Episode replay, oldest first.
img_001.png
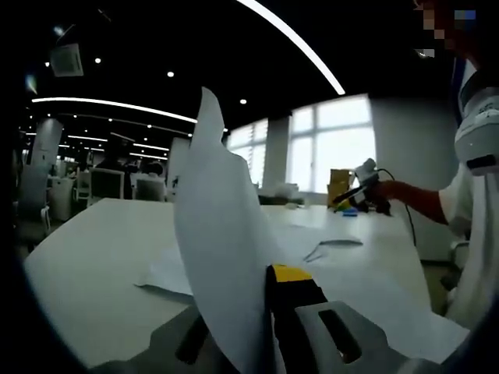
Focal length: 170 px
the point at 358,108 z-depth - 2.3 meters
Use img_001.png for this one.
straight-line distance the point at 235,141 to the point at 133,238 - 4.7 meters
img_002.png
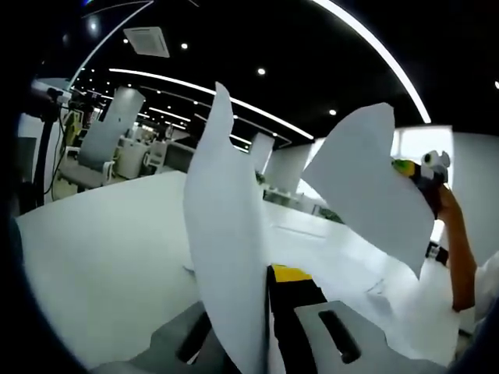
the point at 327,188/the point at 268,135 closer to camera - The point at 327,188
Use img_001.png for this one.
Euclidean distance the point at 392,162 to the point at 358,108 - 1.1 meters
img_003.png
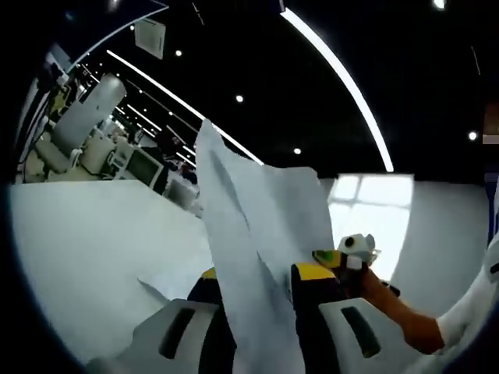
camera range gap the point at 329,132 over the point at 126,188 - 2.4 meters
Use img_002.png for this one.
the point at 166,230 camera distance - 0.2 meters
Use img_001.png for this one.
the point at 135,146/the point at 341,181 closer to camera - The point at 341,181
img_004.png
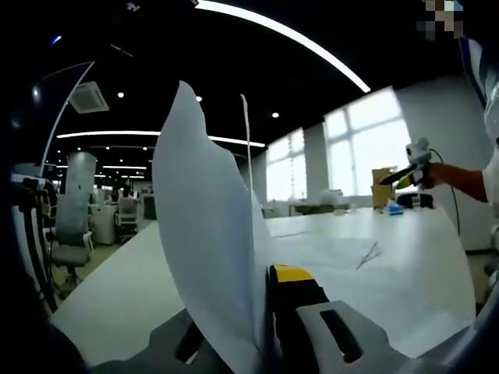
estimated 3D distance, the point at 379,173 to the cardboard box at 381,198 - 0.3 meters
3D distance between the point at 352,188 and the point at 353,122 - 1.3 meters
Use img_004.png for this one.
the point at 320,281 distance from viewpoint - 0.2 meters
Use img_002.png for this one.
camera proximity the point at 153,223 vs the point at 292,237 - The point at 153,223
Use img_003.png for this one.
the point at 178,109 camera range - 4.4 meters
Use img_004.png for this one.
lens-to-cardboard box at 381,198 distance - 1.4 meters
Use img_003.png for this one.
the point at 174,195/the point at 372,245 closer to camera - The point at 372,245
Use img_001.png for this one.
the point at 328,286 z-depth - 0.2 meters
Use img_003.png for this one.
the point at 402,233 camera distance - 1.7 meters
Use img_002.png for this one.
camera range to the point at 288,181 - 5.6 meters
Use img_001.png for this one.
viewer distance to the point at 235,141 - 4.7 meters
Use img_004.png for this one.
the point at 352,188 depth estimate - 2.7 meters
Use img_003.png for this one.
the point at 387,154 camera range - 1.9 meters
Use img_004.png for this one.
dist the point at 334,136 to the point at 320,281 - 3.3 meters
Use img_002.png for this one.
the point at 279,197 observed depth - 3.9 meters
